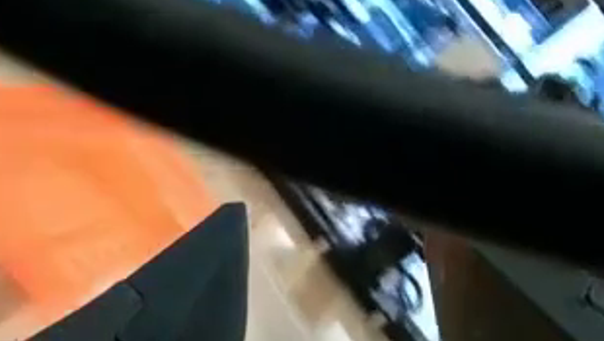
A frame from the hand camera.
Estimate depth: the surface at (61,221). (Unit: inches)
15.0 inches
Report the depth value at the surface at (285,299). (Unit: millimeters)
587 millimeters
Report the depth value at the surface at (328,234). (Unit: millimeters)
788 millimeters
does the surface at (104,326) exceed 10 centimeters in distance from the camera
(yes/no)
no
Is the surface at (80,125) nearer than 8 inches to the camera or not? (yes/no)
no
